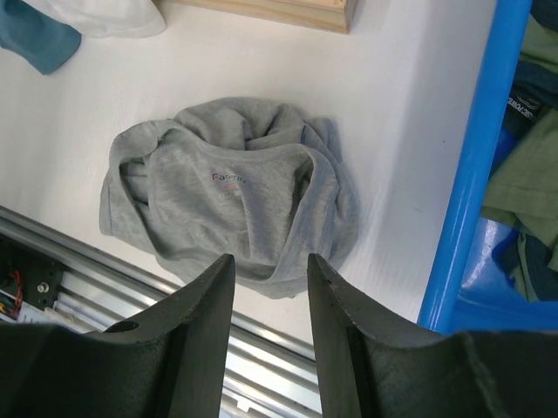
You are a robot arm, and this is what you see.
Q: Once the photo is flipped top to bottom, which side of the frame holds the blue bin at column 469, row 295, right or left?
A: Right
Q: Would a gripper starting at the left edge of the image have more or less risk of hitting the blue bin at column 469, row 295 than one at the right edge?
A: Less
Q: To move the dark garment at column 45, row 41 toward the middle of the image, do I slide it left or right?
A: Right
